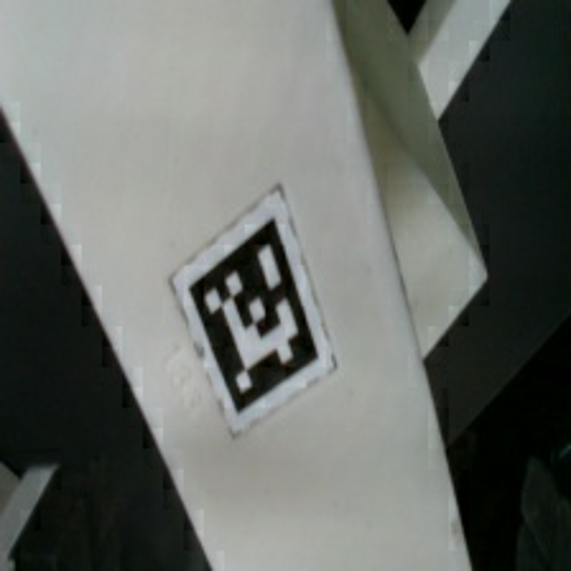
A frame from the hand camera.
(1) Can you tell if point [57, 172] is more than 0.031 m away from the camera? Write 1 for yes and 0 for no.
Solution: 1
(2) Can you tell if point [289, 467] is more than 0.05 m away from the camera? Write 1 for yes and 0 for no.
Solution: 1
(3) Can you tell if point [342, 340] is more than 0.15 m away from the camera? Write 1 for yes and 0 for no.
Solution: 0
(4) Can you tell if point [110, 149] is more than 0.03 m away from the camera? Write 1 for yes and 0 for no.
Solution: 1
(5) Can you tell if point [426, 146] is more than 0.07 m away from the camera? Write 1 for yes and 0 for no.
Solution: 1
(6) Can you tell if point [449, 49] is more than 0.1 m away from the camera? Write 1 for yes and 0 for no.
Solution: 1
